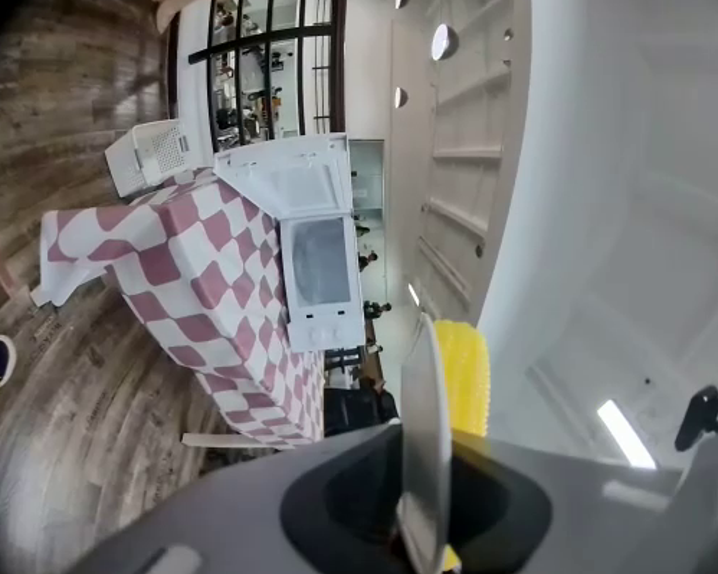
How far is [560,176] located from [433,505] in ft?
6.793

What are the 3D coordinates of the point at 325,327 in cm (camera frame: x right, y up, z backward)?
(-10.5, -12.4, -67.4)

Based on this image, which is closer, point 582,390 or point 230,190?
point 230,190

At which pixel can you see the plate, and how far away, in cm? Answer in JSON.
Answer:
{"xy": [426, 412], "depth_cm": 8.2}

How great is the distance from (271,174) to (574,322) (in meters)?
3.100

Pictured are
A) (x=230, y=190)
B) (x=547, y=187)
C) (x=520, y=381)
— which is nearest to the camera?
(x=230, y=190)

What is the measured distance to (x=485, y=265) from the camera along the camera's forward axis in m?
1.702

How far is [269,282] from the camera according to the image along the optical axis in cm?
61.8

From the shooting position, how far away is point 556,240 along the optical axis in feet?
4.768

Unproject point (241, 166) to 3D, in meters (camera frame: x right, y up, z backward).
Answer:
(-0.212, 0.215, -0.358)

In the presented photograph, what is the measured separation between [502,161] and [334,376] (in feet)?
7.684

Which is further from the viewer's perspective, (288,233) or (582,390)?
(582,390)

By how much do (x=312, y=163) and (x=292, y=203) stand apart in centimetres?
21.4

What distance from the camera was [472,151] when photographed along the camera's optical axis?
336.4cm

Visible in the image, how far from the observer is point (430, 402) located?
0.081 metres

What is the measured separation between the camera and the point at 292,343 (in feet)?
2.193

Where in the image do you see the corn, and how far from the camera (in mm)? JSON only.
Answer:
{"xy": [464, 374], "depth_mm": 109}

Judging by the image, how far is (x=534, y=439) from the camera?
2223 millimetres

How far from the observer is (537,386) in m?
2.280
